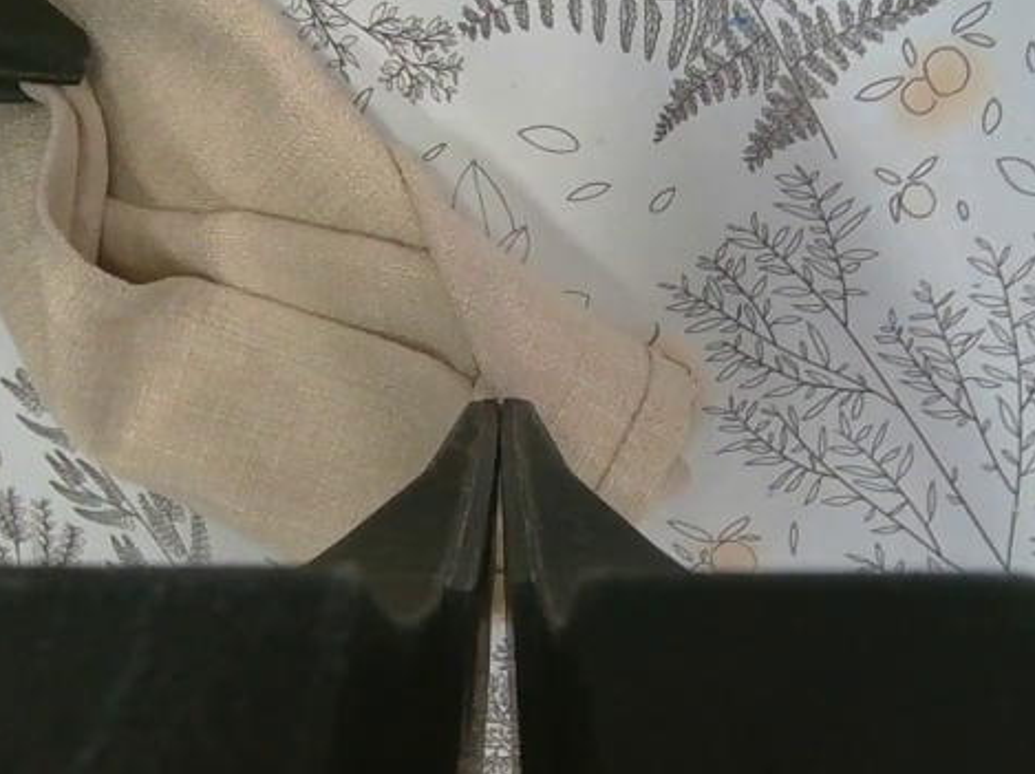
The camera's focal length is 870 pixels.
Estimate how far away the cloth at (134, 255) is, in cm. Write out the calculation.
Actual size ≈ 8.7 cm
Edge pixels: (29, 368), (312, 65)
Size in the image = √((312 − 29)² + (368 − 65)²) = 415 px
Distance = focal length × actual size / size in the image = 870 × 8.7 / 415 = 18.2 cm
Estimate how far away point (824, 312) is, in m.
0.175
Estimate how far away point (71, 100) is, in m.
0.179
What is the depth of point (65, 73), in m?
0.175
